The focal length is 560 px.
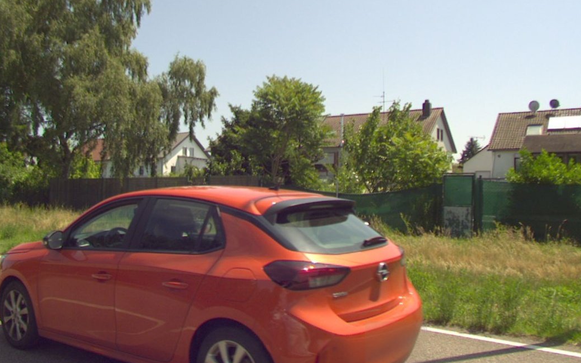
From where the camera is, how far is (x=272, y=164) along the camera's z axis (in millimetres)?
20775

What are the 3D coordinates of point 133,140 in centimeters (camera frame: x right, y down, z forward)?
(-788, -201, 2706)

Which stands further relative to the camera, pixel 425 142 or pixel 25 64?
pixel 25 64

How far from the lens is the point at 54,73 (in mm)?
25023

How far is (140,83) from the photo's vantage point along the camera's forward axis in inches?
1199

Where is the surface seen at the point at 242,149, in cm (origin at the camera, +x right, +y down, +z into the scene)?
(-224, -141, 2501)

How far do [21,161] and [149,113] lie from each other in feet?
54.7

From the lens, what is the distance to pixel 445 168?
17970 mm

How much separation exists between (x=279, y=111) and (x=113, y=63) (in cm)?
990

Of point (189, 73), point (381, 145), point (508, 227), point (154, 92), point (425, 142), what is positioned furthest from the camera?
point (189, 73)

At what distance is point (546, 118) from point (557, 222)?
39.8 meters

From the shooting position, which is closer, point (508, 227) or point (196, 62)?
point (508, 227)

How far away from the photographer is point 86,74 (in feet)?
87.4

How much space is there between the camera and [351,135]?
2189cm

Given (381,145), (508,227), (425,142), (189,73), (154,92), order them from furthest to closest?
(189,73) > (154,92) > (381,145) > (425,142) > (508,227)

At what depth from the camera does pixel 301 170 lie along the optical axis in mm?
21556

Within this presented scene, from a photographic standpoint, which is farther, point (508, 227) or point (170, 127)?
point (170, 127)

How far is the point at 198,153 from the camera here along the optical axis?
7493 centimetres

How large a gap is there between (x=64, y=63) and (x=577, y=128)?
41.6 m

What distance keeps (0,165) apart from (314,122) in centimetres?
2679

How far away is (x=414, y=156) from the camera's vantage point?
18.4 metres

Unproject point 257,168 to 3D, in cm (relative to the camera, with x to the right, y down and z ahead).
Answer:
(-151, -53, 2453)

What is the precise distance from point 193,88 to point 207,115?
218 centimetres
